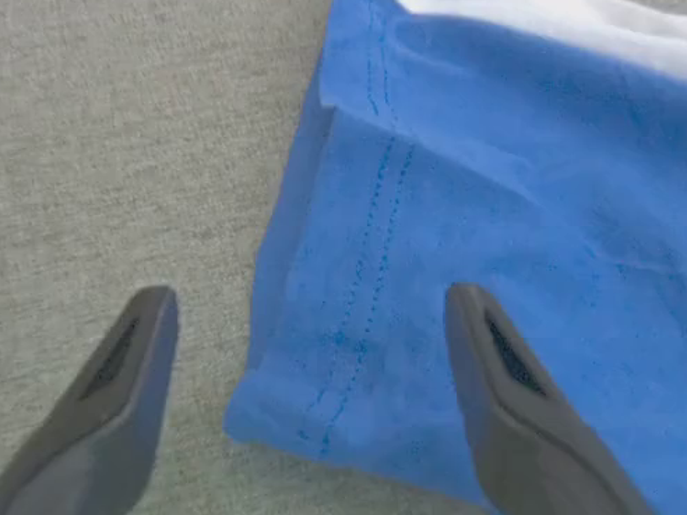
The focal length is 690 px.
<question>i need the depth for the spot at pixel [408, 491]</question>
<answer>From where the picture was taken, the spot at pixel [408, 491] is about 14.9 centimetres away.</answer>
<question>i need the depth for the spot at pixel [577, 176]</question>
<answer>From where the picture was taken, the spot at pixel [577, 176] is about 18.4 centimetres away.</answer>
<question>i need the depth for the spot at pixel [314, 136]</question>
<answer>From where the picture was taken, the spot at pixel [314, 136] is about 17.9 centimetres away.</answer>
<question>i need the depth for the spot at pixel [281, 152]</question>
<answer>From where the picture was taken, the spot at pixel [281, 152] is about 18.1 centimetres away.</answer>
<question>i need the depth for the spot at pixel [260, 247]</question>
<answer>From where the picture was taken, the spot at pixel [260, 247] is about 16.8 centimetres away.</answer>
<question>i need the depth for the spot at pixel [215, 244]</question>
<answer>From where the picture was taken, the spot at pixel [215, 244] is about 16.8 centimetres away.</answer>
